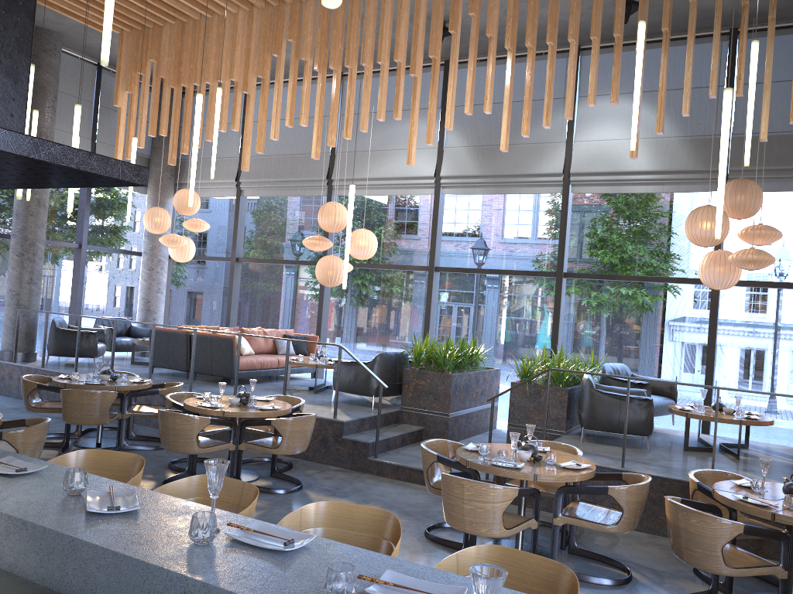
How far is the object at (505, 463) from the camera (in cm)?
515.9
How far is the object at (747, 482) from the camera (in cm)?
511.1
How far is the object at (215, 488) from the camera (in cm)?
223.5
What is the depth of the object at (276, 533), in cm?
219.3
